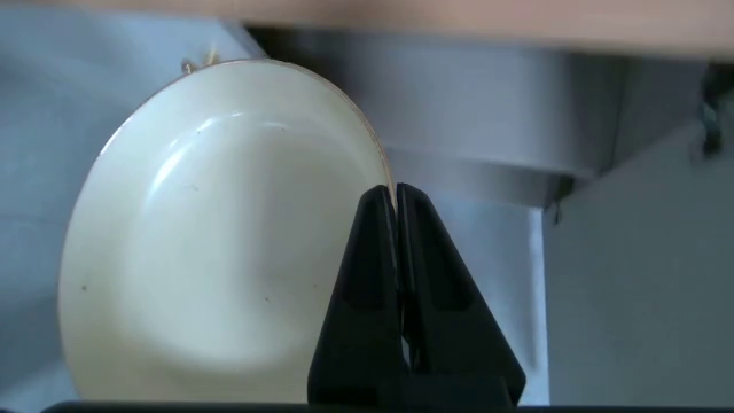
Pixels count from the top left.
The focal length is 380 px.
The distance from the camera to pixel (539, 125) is 21 in.
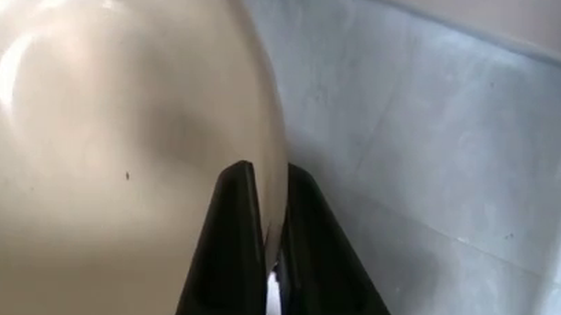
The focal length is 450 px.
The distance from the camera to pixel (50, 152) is 7 in.
